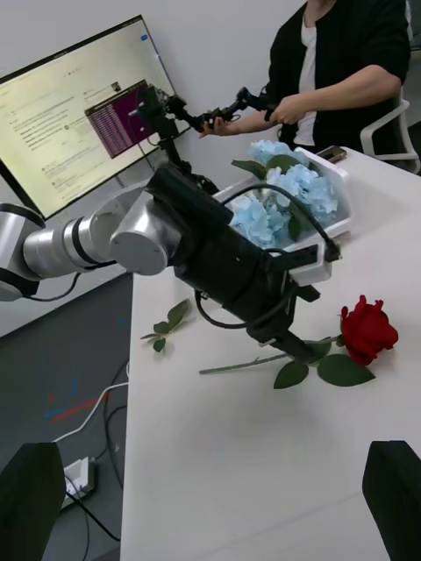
Tell me how far it is between the surface at (307, 23) and the surface at (231, 60).
[A] 207.8 cm
[B] 58.2 cm
[C] 110.0 cm
=> [C]
Work out how far the surface at (406, 190) is from the dark grey floor at pixel (62, 386).
[A] 372.2 cm
[B] 200.9 cm
[C] 689.7 cm
=> [B]
Which has the larger depth value, the lit monitor at pixel (74, 115) or the surface at (235, 356)?
[A] the lit monitor at pixel (74, 115)
[B] the surface at (235, 356)
=> [A]
